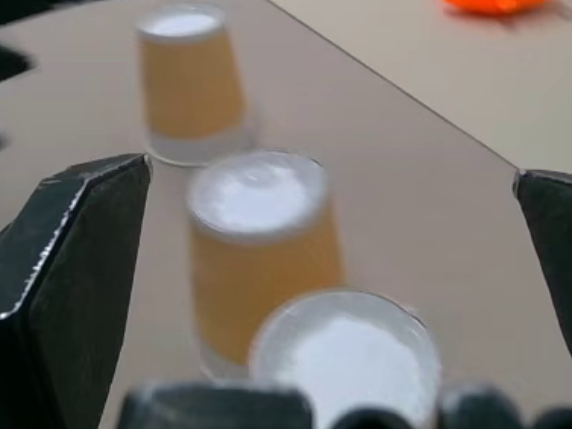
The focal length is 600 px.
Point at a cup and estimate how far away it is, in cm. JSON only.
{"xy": [194, 100], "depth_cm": 36.5}
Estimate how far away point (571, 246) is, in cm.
8.5
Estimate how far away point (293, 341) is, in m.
0.173
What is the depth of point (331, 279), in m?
0.234
